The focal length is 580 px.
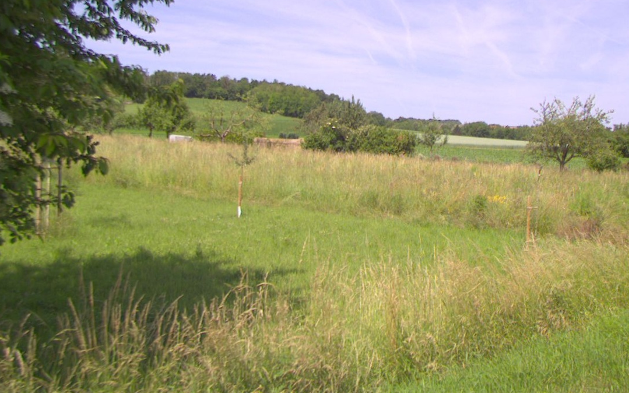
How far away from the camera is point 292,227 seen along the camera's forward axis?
15011 millimetres

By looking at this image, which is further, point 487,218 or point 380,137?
point 380,137

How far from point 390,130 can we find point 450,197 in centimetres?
3348

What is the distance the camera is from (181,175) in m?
22.3

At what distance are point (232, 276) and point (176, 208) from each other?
824cm

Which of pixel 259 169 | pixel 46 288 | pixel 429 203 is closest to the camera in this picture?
pixel 46 288

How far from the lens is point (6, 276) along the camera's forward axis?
32.8 ft

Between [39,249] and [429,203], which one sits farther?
[429,203]

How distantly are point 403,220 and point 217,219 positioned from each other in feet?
17.5

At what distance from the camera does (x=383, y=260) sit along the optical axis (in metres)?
11.9

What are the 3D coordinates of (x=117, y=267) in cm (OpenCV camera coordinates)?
(-359, 123, 1089)

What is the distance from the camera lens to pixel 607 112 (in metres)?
36.5

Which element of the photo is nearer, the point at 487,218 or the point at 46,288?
the point at 46,288

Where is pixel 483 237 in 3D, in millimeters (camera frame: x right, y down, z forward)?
(4309, 991, 14545)

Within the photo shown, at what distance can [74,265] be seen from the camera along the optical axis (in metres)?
10.8

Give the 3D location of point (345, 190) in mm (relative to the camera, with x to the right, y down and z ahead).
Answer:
(1051, -183, 19451)

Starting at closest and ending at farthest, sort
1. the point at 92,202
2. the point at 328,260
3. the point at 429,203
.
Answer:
1. the point at 328,260
2. the point at 429,203
3. the point at 92,202

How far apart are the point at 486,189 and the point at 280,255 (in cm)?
972

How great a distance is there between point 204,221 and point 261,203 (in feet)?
13.2

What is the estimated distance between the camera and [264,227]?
15.1 m

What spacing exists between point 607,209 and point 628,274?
7565mm

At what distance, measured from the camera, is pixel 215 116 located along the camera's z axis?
51.4 metres

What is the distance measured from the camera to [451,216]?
16739 millimetres
